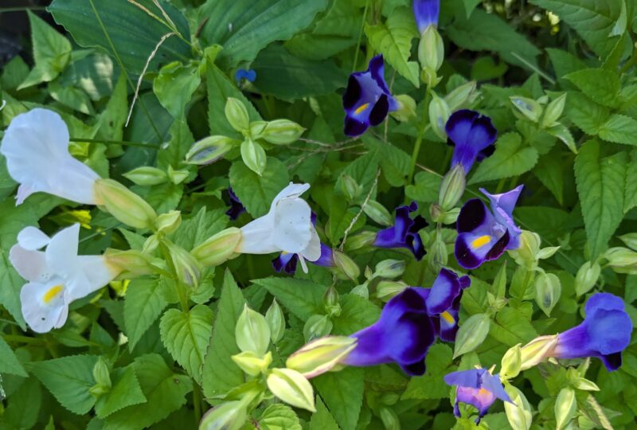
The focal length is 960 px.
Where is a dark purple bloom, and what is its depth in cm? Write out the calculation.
Location: (396, 335)
Endpoints: (357, 365), (426, 309)
Apparent size = √((426 − 357)² + (365 − 309)²) = 89 px
Physical size ≈ 2.4 cm
Depth = focal length × physical size / apparent size = 960 × 2.4 / 89 = 25.9 cm
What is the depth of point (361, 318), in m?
0.29
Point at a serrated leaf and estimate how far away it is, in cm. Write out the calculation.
Location: (600, 193)
Endpoints: (597, 142), (600, 252)
Apparent size = √((600 − 597)² + (252 − 142)²) = 110 px
Physical size ≈ 3.7 cm
Depth = focal length × physical size / apparent size = 960 × 3.7 / 110 = 32.3 cm
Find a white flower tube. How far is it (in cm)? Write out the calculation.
Location: (55, 275)
Endpoints: (41, 332), (68, 227)
Apparent size = √((68 − 41)² + (332 − 227)²) = 108 px
Physical size ≈ 2.8 cm
Depth = focal length × physical size / apparent size = 960 × 2.8 / 108 = 24.9 cm
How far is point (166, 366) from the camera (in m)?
0.32
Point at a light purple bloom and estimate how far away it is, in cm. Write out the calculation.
Location: (486, 228)
Endpoints: (461, 265), (519, 185)
Apparent size = √((519 − 461)² + (265 − 185)²) = 99 px
Physical size ≈ 2.9 cm
Depth = focal length × physical size / apparent size = 960 × 2.9 / 99 = 28.1 cm
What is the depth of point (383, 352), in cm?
26.3
